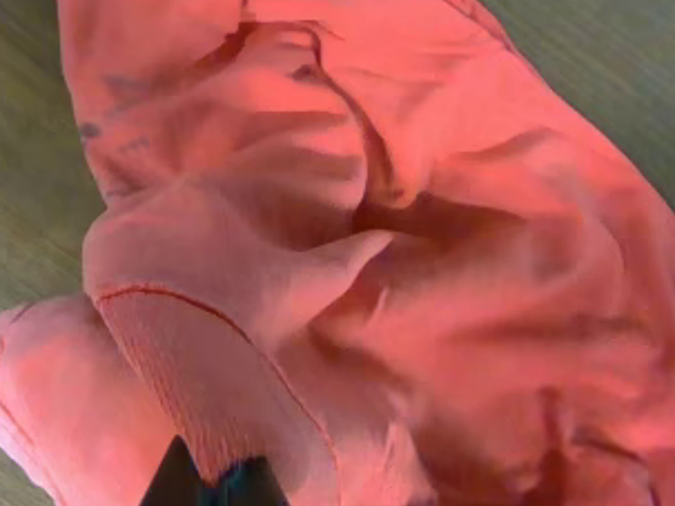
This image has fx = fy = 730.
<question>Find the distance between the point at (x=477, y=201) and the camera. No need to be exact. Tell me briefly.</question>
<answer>Somewhere near 15 inches.</answer>
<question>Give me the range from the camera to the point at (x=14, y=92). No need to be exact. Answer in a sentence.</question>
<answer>That's 13 inches.</answer>
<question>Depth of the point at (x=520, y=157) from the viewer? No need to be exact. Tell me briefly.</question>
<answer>About 15 inches from the camera.</answer>
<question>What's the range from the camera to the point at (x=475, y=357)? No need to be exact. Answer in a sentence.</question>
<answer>I'd estimate 14 inches.</answer>
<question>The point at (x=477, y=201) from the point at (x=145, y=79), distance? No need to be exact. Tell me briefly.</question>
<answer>Around 7 inches.</answer>
